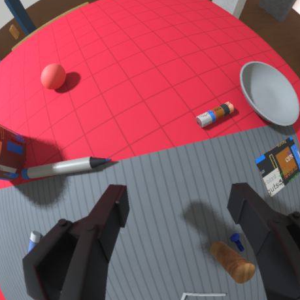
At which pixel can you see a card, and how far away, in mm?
[280, 165], 162 mm

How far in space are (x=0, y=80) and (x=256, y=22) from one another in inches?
91.42

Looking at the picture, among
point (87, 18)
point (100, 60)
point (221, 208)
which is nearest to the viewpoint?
point (221, 208)

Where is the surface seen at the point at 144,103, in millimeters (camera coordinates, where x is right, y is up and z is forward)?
(-7, 58, 195)

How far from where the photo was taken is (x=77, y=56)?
8.98 inches

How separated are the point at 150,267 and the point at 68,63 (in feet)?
1.054

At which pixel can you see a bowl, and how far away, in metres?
(269,93), 0.185 metres

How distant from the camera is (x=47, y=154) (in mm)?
187

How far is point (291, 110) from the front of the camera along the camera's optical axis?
0.535ft

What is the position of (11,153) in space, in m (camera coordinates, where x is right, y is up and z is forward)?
(-0.181, -0.004, 0.155)

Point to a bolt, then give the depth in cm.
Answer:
[236,239], 13.7 cm

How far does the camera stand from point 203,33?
22.7 cm

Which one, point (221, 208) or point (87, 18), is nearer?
point (221, 208)

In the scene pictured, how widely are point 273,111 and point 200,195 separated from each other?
160 millimetres

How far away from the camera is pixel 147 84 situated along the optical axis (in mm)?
202

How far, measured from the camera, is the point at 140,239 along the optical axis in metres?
0.156

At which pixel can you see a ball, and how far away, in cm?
[53,76], 18.1 cm

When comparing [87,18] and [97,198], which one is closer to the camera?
[97,198]

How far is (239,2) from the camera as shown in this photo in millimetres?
607

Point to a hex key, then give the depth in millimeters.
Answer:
(197, 294), 129 millimeters

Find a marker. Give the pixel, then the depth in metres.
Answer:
(63, 167), 0.165 metres

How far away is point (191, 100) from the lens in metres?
0.192

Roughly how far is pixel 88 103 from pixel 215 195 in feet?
0.641
